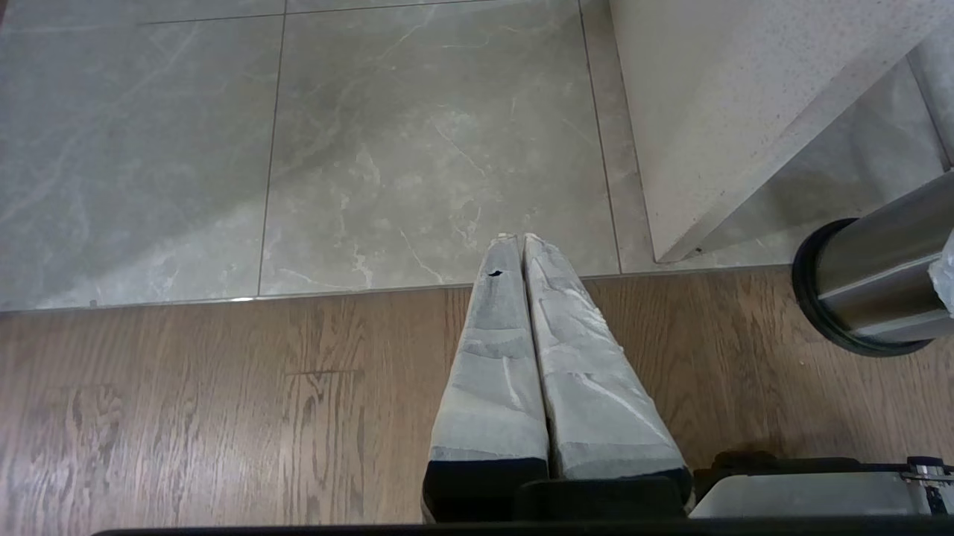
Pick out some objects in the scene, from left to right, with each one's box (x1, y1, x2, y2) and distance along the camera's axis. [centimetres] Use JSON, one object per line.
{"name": "white panel", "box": [613, 0, 954, 261], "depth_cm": 55.6}
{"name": "stainless steel trash can", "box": [792, 171, 954, 357], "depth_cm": 67.7}

